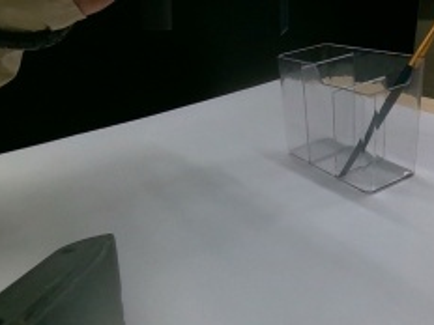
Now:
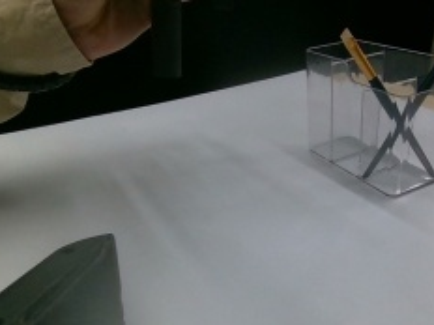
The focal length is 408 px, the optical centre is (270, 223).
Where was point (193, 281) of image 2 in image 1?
[179, 284]
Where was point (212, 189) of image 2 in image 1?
[197, 196]
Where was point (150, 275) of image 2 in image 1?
[137, 281]
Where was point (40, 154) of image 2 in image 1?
[29, 172]
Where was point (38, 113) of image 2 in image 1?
[29, 134]
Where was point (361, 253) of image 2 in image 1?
[341, 247]
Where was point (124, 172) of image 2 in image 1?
[111, 185]
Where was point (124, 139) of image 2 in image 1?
[111, 153]
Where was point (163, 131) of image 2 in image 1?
[149, 144]
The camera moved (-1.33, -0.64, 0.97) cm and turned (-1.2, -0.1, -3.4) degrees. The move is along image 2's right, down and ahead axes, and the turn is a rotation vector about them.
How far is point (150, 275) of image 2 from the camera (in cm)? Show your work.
In image 1: (137, 281)
Lens distortion: small
Without the rotation = (137, 281) rotated by (1.2, 0.1, 3.4) degrees = (135, 264)
Disparity in x = 135 - 150 = -15 px
Pixels from centre = 135 - 270 = -135 px
Depth = (focal length × move right - pixels from centre × move ahead) / disparity = (408 × (-1.33) - (-135) × 0.97) / (-15) = (-542.64 - (-130.95)) / (-15) = -411.69 / (-15) = 27.4 cm
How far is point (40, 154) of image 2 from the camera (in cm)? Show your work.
In image 1: (29, 172)
Lens distortion: small
Without the rotation = (29, 172) rotated by (1.2, 0.1, 3.4) degrees = (33, 149)
Disparity in x = 33 - 40 = -7 px, too small to triangulate
Depth by eye ≈ 47.9 cm
